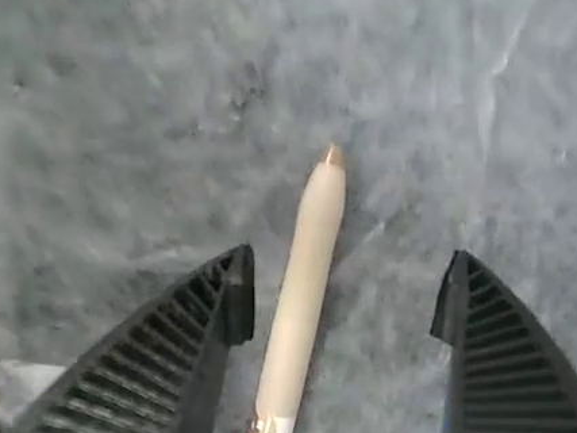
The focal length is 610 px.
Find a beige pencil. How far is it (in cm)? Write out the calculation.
Location: (310, 276)
Edges: (275, 315), (318, 326)
Size in the image = √((318 - 275)² + (326 - 315)²) = 44 px
Actual size ≈ 1.1 cm
Distance = focal length × actual size / size in the image = 610 × 1.1 / 44 = 15.2 cm
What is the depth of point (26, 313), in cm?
16.1
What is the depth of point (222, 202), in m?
0.161
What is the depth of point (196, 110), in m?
0.163
